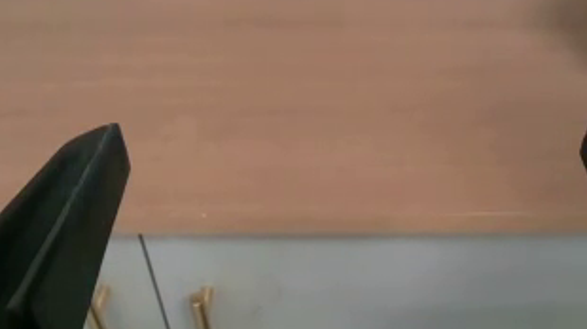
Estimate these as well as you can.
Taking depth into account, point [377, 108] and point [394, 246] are 115 millimeters apart.
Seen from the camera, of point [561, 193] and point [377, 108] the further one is point [377, 108].
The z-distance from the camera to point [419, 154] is 428 millimeters.
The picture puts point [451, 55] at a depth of 529 millimeters.
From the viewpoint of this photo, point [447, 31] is 566 millimeters away.
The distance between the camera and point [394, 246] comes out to 411 millimeters.
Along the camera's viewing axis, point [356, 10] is 603 millimeters out.
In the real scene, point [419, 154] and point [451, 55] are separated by 141 millimeters, point to point.
